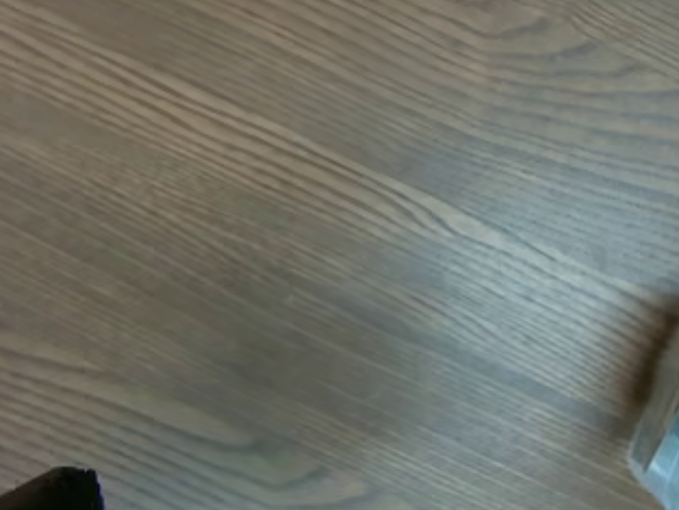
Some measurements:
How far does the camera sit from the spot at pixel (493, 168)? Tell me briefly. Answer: 391 mm.
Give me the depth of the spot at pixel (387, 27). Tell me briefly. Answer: It's about 397 mm away.
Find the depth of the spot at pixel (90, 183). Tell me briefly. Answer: Maybe 404 mm.
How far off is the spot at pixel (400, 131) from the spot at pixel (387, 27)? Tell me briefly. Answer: It's about 59 mm.
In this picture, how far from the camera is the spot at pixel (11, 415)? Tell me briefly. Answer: 402 mm or so.
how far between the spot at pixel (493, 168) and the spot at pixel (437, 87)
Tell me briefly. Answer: Roughly 55 mm.
